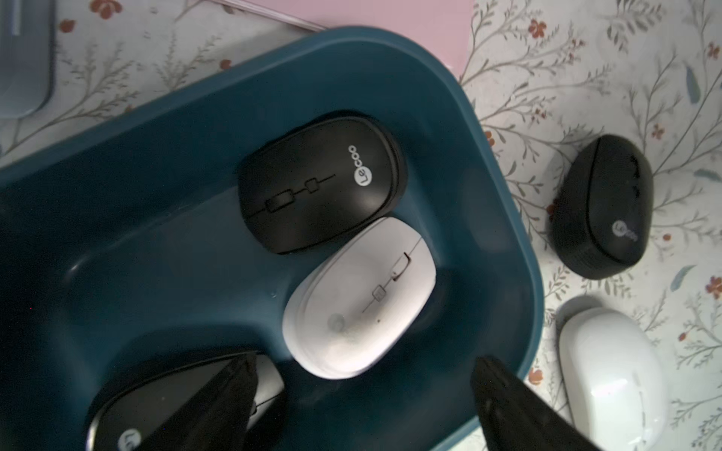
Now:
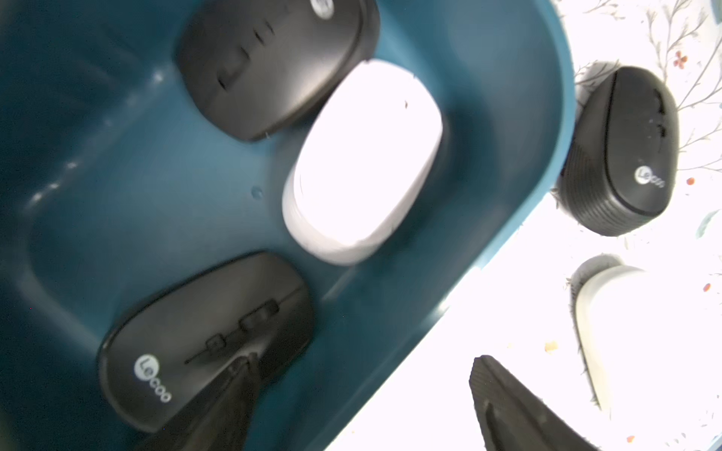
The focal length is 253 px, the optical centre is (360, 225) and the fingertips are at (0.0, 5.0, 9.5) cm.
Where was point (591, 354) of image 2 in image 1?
[572, 388]
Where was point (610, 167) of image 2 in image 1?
[591, 219]
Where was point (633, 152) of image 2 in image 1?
[612, 209]
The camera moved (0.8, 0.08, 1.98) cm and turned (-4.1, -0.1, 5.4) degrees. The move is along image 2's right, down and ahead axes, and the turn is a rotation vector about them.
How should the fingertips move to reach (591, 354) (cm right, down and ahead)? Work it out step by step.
Same point in image 1: (572, 388)
Lens distortion: small
With the camera's turn undone = (572, 388) rotated by (4.1, 0.1, -5.4) degrees = (577, 344)
Disparity in x = 577 − 591 = -14 px
Pixels from centre = 577 − 360 = 217 px
Depth = (focal length × move right − pixels from centre × move ahead) ÷ disparity = (253 × 0.8 − 217 × 1.98) ÷ (-14) = (202.4 − 429.66) ÷ (-14) = -227.26 ÷ (-14) = 16.2 cm
Right of the camera ≈ 14.8 cm
Down from the camera ≈ 7.8 cm
Offset = (right, down, depth) − fingertips = (14.8, 7.8, 16.2) − (0.0, 5.0, 9.5) = (14.8, 2.8, 6.7) cm
Between the fingers? no
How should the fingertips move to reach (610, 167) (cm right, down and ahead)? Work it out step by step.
Same point in image 1: (591, 219)
Lens distortion: small
With the camera's turn undone = (591, 219) rotated by (4.1, 0.1, -5.4) degrees = (591, 179)
Disparity in x = 591 − 610 = -19 px
Pixels from centre = 591 − 360 = 231 px
Depth = (focal length × move right − pixels from centre × move ahead) ÷ disparity = (253 × 0.8 − 231 × 1.98) ÷ (-19) = (202.4 − 457.38) ÷ (-19) = -254.98 ÷ (-19) = 13.4 cm
Right of the camera ≈ 13.3 cm
Down from the camera ≈ -2.9 cm
Offset = (right, down, depth) − fingertips = (13.3, -2.9, 13.4) − (0.0, 5.0, 9.5) = (13.3, -7.9, 3.9) cm
Between the fingers? no
